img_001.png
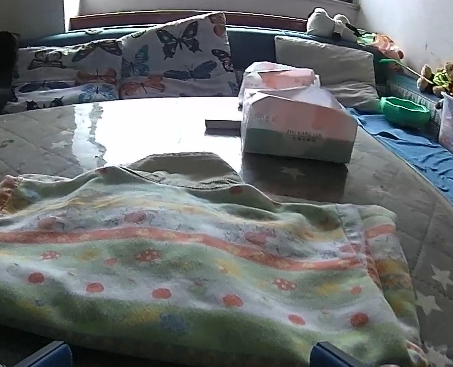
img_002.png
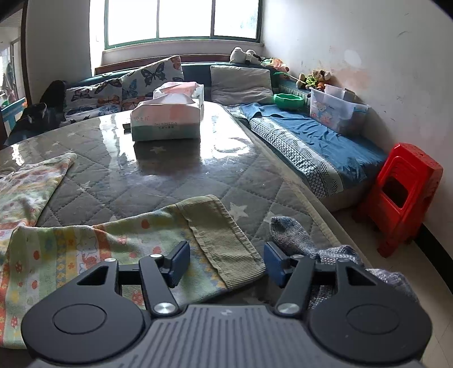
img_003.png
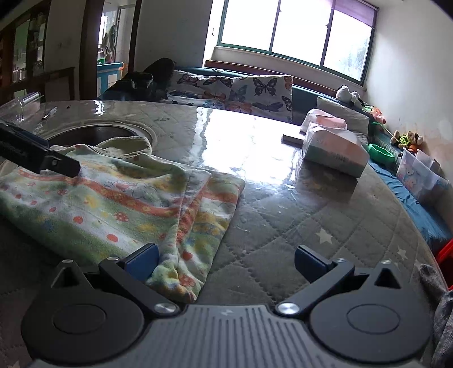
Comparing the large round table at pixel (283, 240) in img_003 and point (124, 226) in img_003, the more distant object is the large round table at pixel (283, 240) in img_003.
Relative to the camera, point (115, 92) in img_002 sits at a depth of 145.4 cm.
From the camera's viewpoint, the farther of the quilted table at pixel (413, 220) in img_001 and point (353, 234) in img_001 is the quilted table at pixel (413, 220) in img_001.
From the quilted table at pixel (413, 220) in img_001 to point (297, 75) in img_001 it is 30.2 cm.
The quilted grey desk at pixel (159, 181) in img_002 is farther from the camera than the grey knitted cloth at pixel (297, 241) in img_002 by 8.4 cm.
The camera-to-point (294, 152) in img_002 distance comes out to 104.2 cm.
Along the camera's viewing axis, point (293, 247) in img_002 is 16.1 cm out.
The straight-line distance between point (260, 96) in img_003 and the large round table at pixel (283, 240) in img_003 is 176.2 cm.
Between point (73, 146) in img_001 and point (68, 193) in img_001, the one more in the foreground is point (68, 193) in img_001.
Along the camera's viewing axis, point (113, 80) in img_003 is 278.3 cm out.
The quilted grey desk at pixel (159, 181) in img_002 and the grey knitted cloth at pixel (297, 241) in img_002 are 17.3 cm apart.
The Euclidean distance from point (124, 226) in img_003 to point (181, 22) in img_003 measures 222.9 cm.
